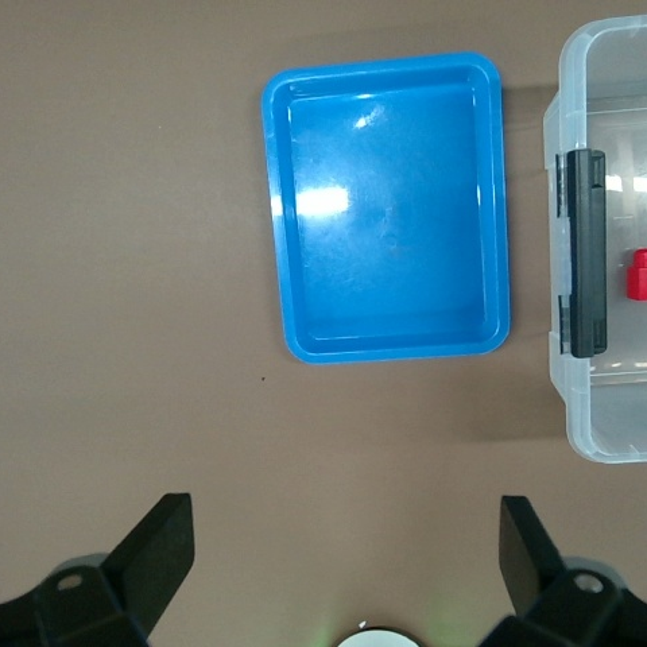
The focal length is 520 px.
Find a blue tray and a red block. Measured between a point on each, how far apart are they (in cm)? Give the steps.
Blue tray: at (384, 148), depth ≈ 60.5 cm
Red block: at (646, 276), depth ≈ 58.0 cm
Gap in the image plane ≈ 32.8 cm
Depth gap = 60.5 − 58.0 = 2.5 cm
Total distance = √(gap in the image plane² + depth gap²) = √(32.8² + 2.5²) = 32.9 cm
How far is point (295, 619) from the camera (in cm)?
71.4
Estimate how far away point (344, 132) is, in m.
0.60
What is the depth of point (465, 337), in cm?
62.6
